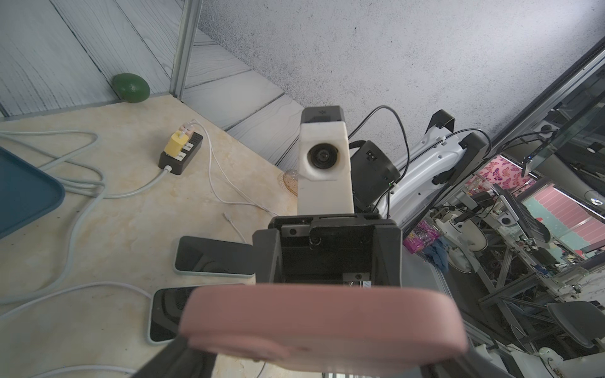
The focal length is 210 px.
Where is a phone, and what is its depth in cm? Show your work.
Position in the image: (204, 256)
Endpoints: (213, 275), (216, 240)
Apparent size = √((216 − 213)² + (275 − 240)²) = 35 px
Actual size ≈ 6.5 cm
Depth = focal length × actual size ÷ apparent size = 210 × 6.5 ÷ 35 = 39.0 cm
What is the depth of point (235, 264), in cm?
41.6
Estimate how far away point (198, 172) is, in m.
0.528
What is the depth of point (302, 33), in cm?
62.2
